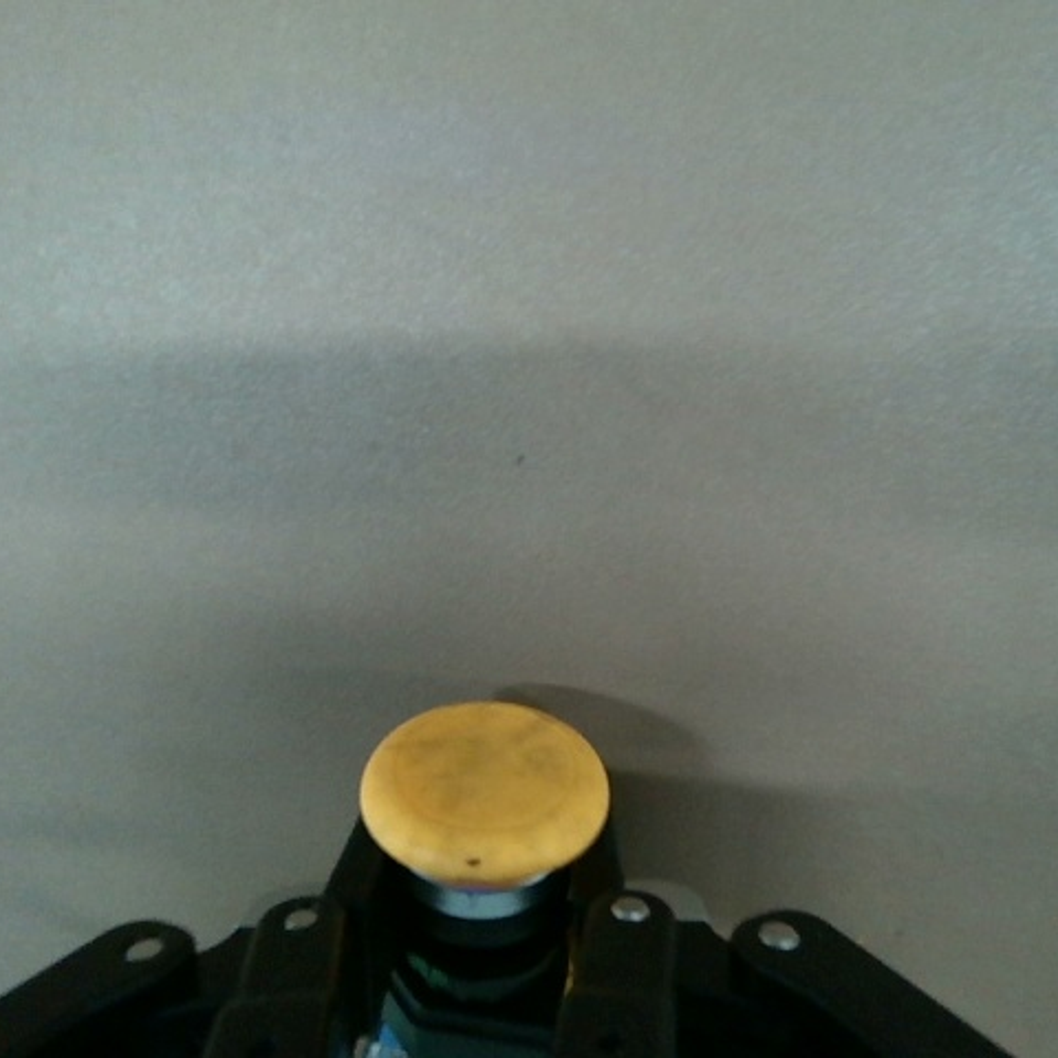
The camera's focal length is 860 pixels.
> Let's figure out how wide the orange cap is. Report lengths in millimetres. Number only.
38
